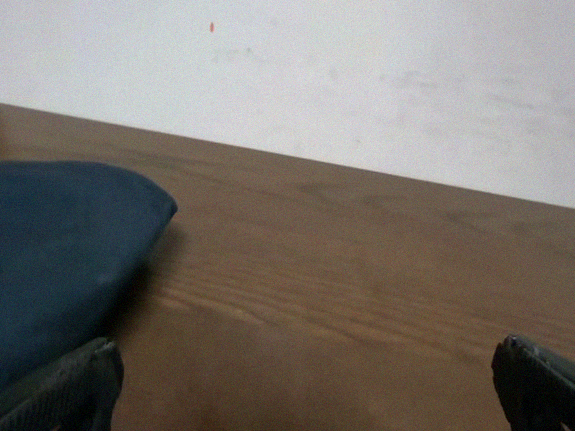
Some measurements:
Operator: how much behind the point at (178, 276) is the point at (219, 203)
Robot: 11.4 centimeters
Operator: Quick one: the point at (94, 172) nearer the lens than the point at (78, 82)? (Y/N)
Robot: Y
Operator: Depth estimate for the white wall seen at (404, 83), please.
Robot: 53.5 centimeters
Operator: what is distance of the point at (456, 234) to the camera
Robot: 48.0 centimeters
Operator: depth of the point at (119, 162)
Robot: 53.4 centimeters
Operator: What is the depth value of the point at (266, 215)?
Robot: 46.2 centimeters
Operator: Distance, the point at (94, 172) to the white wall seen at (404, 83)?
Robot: 40.8 centimeters
